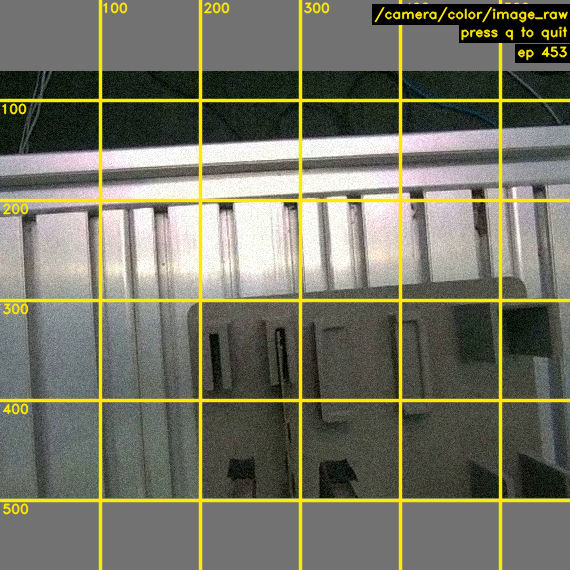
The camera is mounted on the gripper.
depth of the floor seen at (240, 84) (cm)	115.7
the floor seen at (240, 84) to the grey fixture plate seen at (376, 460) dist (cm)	109.3
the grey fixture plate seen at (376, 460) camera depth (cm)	26.6
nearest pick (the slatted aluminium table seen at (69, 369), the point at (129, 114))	slatted aluminium table seen at (69, 369)
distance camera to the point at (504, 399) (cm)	27.7
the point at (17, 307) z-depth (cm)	26.2
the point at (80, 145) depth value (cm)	111.5
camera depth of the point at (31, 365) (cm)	26.0
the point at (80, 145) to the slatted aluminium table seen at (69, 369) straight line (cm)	101.6
